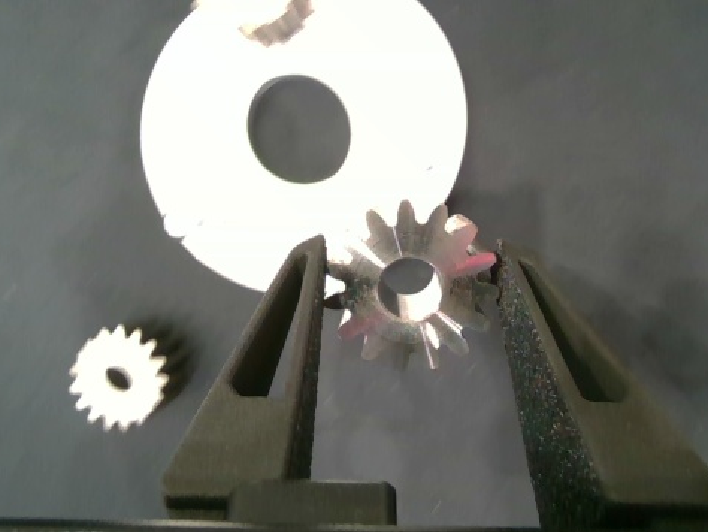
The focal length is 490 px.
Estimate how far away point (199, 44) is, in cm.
19.9
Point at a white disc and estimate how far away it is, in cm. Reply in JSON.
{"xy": [371, 47], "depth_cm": 19.4}
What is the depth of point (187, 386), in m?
0.226
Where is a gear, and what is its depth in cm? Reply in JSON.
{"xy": [118, 386], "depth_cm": 20.6}
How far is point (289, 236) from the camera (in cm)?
20.8
